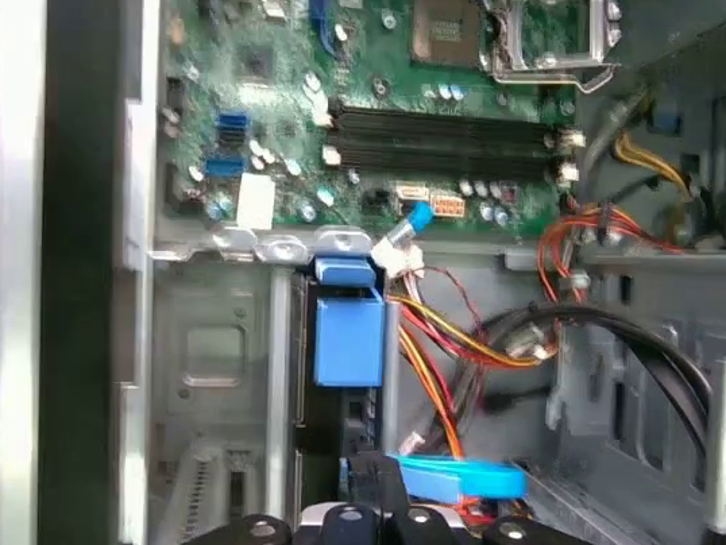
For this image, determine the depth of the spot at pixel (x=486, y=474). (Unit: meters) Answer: roughly 0.207m
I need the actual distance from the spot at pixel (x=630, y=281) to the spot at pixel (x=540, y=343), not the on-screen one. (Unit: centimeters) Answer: roughly 5.8cm
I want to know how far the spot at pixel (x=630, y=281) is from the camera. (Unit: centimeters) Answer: roughly 29.1cm
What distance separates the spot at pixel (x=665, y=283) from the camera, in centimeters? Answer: roughly 26.0cm
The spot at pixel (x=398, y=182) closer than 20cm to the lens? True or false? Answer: false
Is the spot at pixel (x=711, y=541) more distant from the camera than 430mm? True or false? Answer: false
